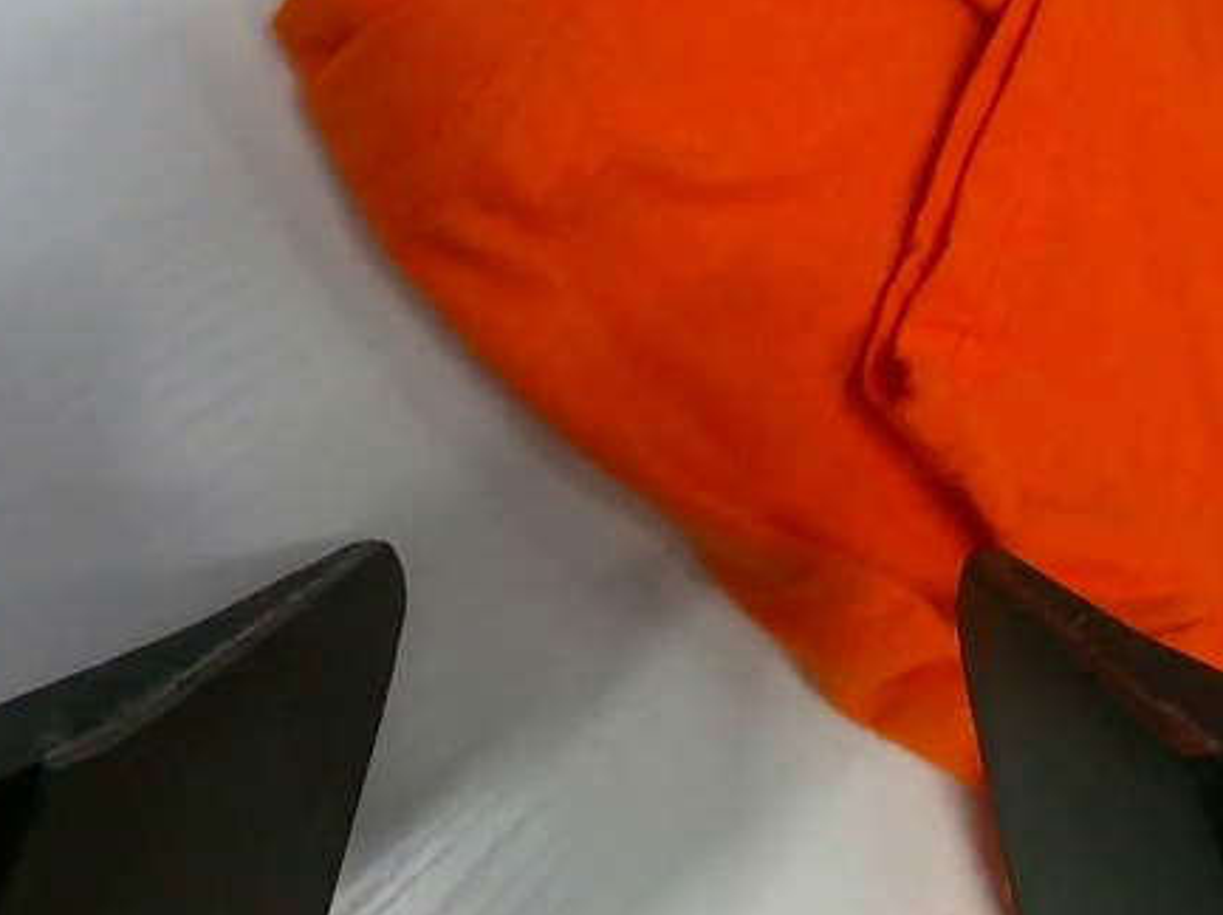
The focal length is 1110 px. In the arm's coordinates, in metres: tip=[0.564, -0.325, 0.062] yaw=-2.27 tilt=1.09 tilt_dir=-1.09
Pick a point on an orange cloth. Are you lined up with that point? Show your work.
Orange cloth: pixel (882, 142)
Where the gripper would land if it went straight down: (603, 562)
Offset right in the image ≈ 0.052 m
Offset up in the image ≈ 0.074 m
Image right, in the arm's axes = (cos(yaw), sin(yaw)) = (cos(-2.27), sin(-2.27)) = (-0.644, -0.765)
Image up, in the arm's axes = (-sin(yaw), cos(yaw)) = (0.765, -0.644)
Move = offset right · image right + offset up · image up = 0.052 · (-0.644, -0.765) + 0.074 · (0.765, -0.644) = (0.023, -0.087) m
New position = tip + move = (0.564, -0.325) + (0.023, -0.087) = (0.587, -0.412) m
Length of the move = √(0.023² + (-0.087)²) = 0.090 m
Lined up (within 0.02 m)? 0.090 ≥ 0.02, so no
